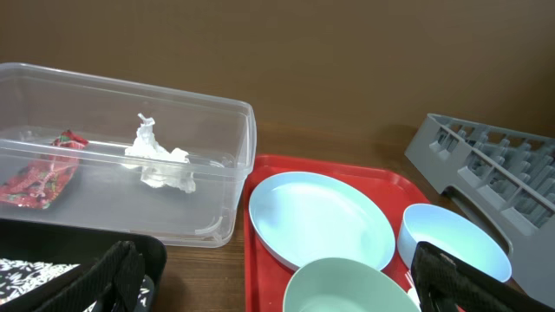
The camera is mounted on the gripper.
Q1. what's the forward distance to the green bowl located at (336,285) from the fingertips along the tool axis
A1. 11.6 centimeters in the pointing direction.

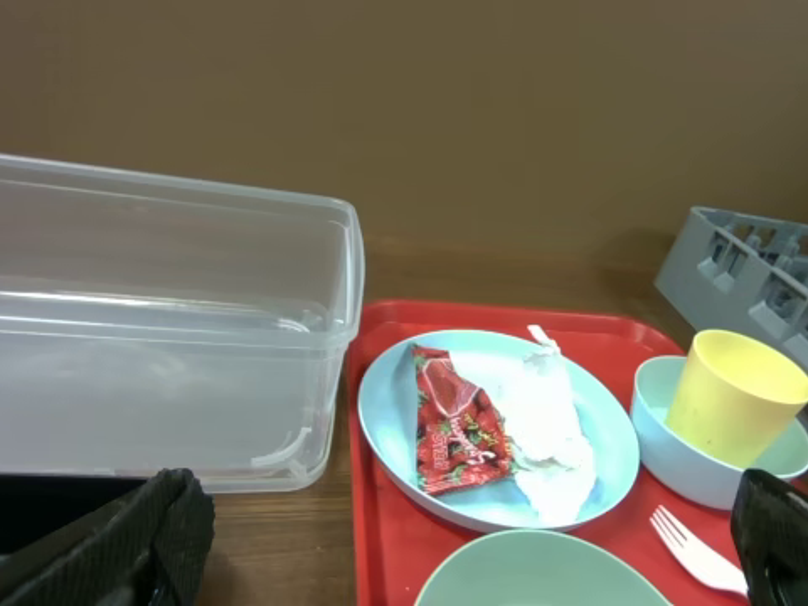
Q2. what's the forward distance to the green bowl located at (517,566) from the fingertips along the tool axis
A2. 10.3 centimeters in the pointing direction.

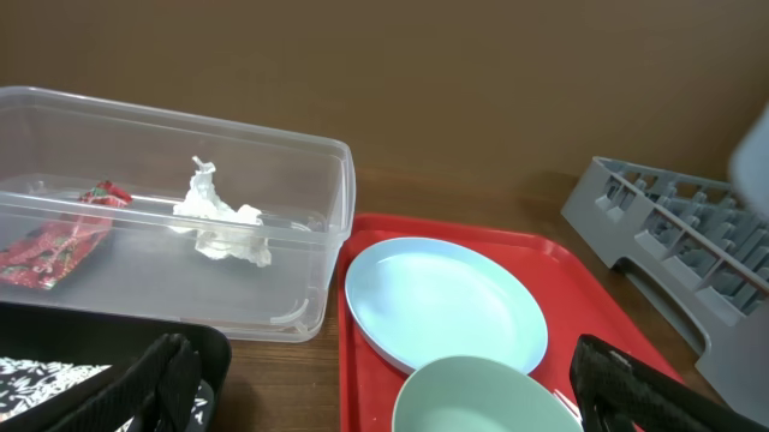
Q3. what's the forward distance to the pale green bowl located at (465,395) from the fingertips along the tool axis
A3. 11.6 centimeters in the pointing direction.

